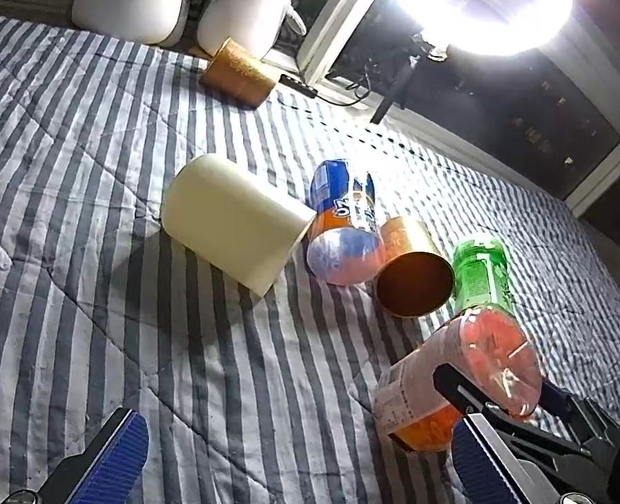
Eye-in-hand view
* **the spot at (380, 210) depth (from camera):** 50.7cm
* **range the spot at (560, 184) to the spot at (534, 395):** 106.9cm
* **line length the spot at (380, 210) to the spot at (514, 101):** 60.9cm
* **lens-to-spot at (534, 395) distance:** 24.7cm
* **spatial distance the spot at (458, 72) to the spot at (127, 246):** 77.1cm
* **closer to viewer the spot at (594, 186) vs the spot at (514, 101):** the spot at (514, 101)
